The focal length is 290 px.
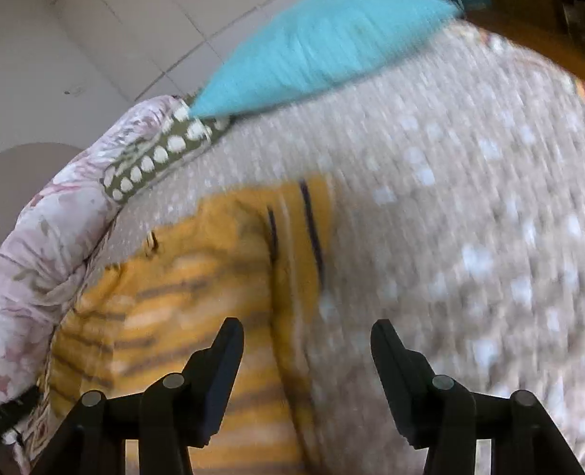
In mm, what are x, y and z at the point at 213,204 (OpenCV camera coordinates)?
(-80, -34, 287)

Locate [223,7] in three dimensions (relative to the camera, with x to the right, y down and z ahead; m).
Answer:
(-0.485, -1.555, 1.490)

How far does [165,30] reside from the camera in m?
1.567

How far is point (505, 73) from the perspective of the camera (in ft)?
0.675

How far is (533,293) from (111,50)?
102.22 inches

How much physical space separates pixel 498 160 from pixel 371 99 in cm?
19.5

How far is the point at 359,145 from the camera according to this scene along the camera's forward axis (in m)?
0.261

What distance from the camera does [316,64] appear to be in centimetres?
34.7

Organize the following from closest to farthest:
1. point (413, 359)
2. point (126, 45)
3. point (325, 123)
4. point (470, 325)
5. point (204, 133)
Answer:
point (413, 359)
point (470, 325)
point (325, 123)
point (204, 133)
point (126, 45)

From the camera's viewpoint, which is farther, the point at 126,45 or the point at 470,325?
the point at 126,45

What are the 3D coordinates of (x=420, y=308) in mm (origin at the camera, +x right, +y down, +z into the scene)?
(64, 36, 135)

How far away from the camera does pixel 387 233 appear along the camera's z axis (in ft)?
0.584

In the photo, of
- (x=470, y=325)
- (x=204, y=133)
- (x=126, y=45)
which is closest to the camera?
(x=470, y=325)

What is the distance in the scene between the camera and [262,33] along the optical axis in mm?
360

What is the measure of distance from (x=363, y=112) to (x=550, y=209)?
9.06 inches

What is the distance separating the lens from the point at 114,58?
1.658m

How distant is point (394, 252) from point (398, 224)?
22 millimetres

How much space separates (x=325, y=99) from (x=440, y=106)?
19.2 centimetres

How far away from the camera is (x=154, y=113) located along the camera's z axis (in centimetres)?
102.1

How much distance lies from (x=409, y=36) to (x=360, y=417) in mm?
395

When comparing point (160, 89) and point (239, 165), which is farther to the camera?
point (160, 89)

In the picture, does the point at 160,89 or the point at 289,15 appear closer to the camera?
the point at 289,15

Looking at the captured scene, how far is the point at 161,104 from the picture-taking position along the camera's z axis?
109.1 cm
